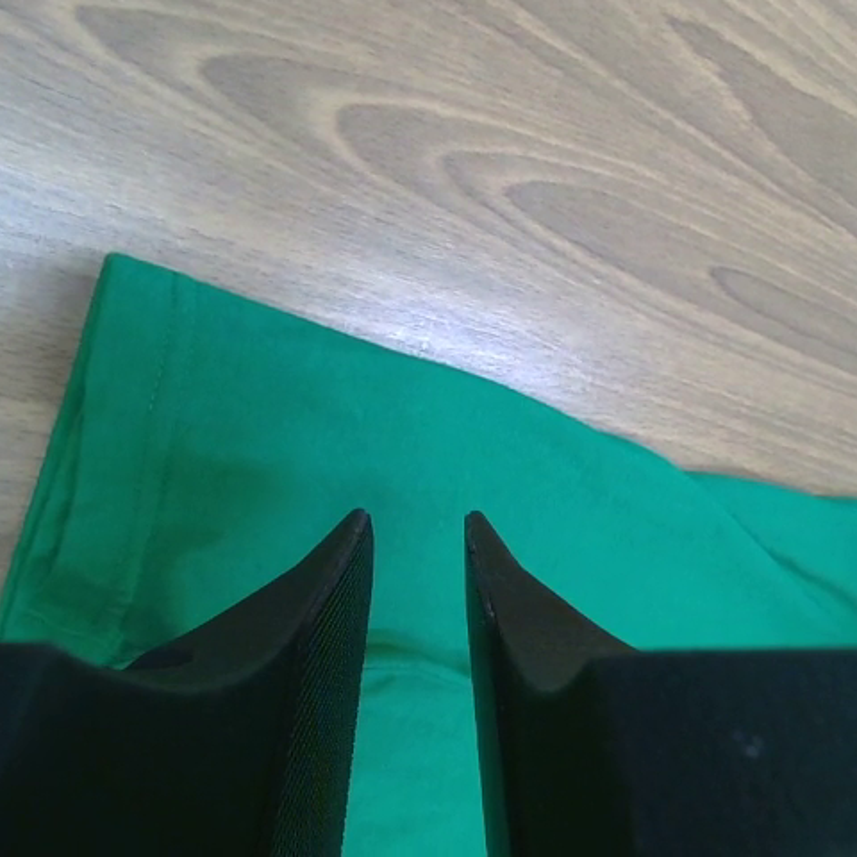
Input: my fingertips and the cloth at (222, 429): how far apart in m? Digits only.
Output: 0.06
